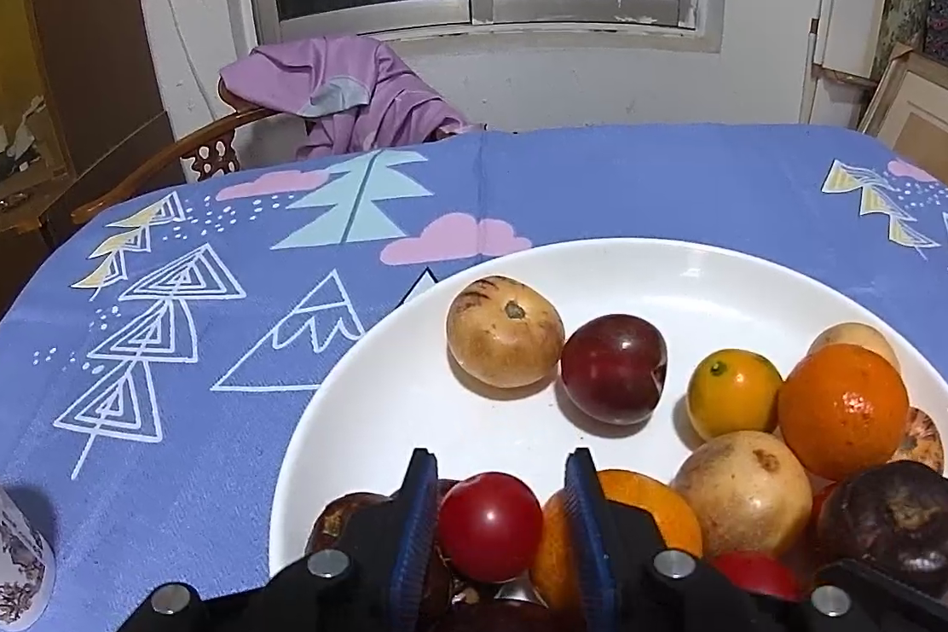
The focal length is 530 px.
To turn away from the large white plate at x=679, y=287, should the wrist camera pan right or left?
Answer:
left
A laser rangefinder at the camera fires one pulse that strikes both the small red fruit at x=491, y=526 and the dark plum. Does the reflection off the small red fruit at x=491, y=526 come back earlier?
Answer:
yes
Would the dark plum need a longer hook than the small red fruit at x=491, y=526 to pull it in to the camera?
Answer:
yes
